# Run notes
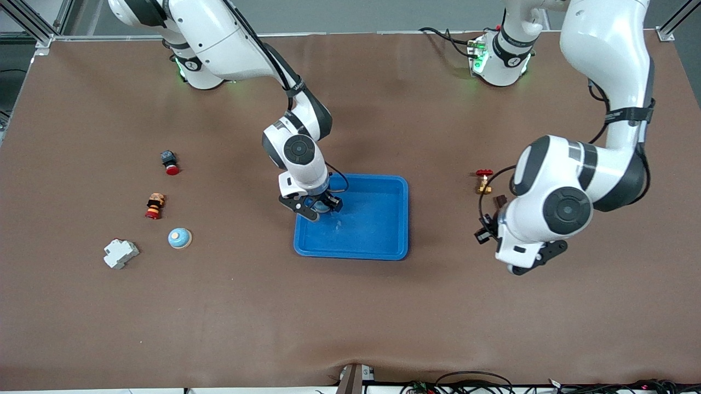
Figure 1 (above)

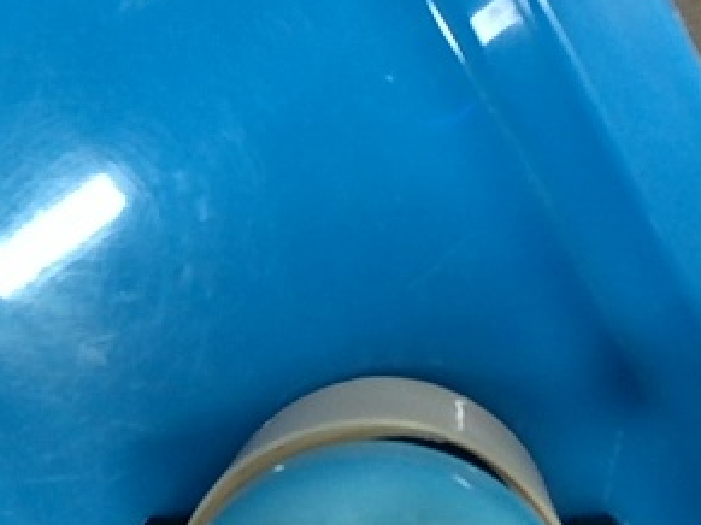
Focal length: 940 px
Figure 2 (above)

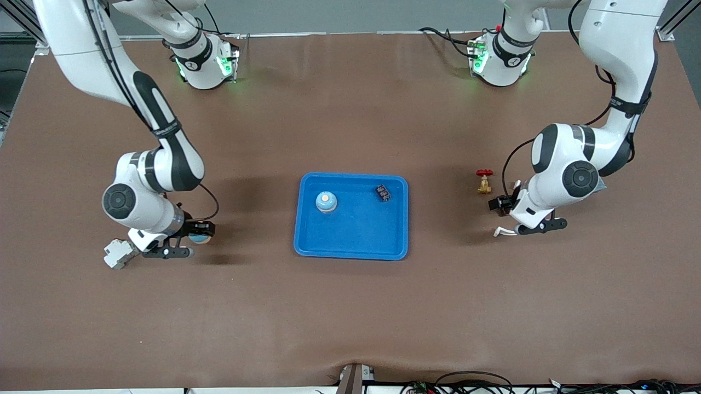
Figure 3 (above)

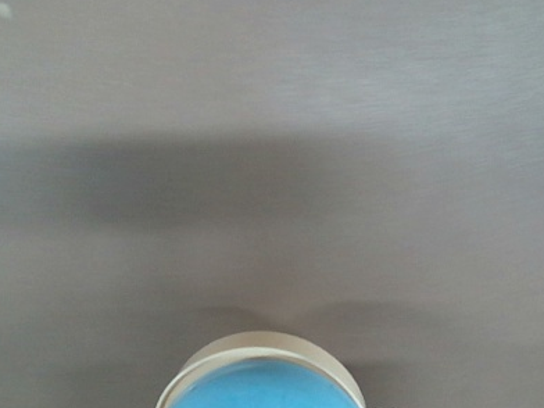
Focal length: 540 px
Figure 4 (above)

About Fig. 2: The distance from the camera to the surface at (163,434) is 15.6 cm.
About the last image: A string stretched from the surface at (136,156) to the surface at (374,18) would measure 8.9 cm.
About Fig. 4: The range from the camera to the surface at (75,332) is 19.3 cm.
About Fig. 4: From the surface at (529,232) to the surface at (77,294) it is 15.7 cm.
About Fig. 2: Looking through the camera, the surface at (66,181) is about 14.9 cm away.
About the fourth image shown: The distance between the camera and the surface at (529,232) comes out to 17.5 cm.
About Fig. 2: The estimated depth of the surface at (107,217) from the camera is 14.9 cm.
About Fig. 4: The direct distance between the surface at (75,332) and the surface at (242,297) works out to 6.2 cm.
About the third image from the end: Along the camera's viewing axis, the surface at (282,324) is 14.9 cm out.
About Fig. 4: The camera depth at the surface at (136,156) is 18.3 cm.
